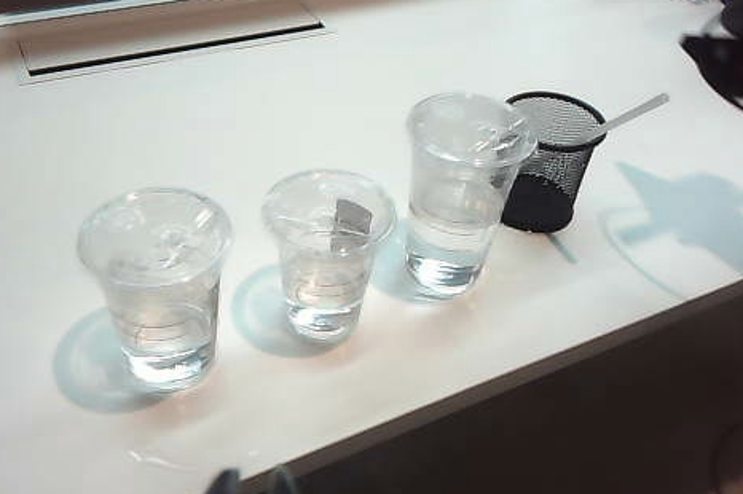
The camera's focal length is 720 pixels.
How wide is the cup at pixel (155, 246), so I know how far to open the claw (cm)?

8.0cm

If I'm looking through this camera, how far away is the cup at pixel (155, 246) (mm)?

456mm

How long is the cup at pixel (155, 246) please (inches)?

5.4in

